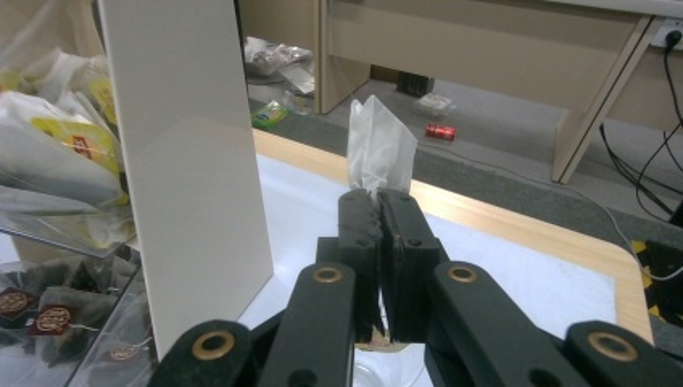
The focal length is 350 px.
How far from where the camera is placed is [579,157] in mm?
1388

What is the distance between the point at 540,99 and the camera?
4.357ft

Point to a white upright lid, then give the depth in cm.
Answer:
[189,152], 18.1 cm

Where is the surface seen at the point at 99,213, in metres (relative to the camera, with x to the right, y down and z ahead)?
(-0.113, 0.009, 0.163)

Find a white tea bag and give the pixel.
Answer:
[379,152]

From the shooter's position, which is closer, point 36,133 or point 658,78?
point 36,133

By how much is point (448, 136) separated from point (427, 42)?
464mm

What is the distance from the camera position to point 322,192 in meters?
0.403

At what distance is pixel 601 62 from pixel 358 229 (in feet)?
4.836

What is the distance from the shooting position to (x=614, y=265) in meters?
0.361

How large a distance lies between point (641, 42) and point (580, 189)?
57.4 centimetres

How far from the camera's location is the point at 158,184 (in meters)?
0.168

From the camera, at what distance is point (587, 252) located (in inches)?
14.65

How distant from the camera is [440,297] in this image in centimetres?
6.8

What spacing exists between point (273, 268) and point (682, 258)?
149.3 cm

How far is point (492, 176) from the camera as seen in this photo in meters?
1.480

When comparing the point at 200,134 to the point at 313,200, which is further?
the point at 313,200

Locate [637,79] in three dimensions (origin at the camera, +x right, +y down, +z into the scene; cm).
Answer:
(100.7, -38.9, 117.6)

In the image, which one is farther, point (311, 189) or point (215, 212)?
point (311, 189)
